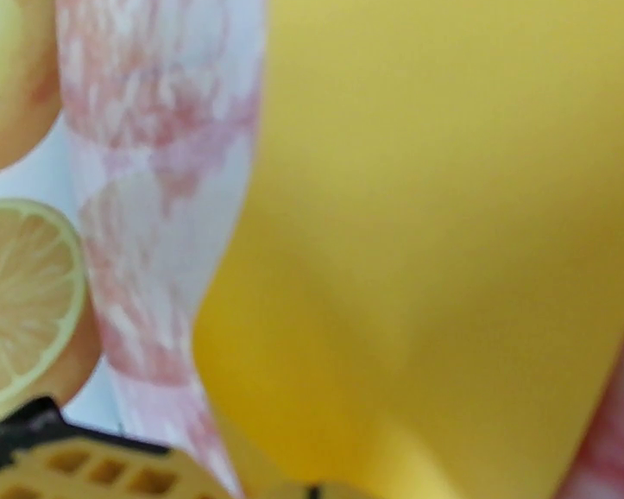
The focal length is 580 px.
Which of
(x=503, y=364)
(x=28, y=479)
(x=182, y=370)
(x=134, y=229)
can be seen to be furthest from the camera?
(x=134, y=229)

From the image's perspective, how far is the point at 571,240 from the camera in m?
0.07

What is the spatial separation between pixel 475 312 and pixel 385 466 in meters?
0.05

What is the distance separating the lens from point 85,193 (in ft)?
1.53

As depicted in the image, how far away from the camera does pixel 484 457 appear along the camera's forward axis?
88 mm

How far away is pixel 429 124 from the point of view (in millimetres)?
87

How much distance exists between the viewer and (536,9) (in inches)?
2.54

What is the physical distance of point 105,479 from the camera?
119 mm

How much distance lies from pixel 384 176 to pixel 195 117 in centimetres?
10.3

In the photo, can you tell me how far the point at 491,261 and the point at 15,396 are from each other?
68.1 cm

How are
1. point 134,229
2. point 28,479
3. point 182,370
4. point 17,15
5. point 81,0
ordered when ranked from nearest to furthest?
1. point 28,479
2. point 182,370
3. point 134,229
4. point 81,0
5. point 17,15

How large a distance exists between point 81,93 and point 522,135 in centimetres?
40.2

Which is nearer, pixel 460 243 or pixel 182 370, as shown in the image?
pixel 460 243

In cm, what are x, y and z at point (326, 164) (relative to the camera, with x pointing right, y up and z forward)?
(0.3, 1.7, 11.3)

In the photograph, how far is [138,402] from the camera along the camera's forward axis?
0.44m

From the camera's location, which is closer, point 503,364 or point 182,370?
point 503,364

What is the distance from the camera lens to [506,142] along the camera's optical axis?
74 millimetres

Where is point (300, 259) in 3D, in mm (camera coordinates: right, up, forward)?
(-2, -2, 129)

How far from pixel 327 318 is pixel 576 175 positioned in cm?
7.1

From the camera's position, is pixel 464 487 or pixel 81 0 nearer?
pixel 464 487

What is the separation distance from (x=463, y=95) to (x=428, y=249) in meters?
0.03

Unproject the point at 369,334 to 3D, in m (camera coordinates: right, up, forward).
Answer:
(0.011, -0.017, 0.113)

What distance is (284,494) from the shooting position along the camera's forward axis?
84 millimetres
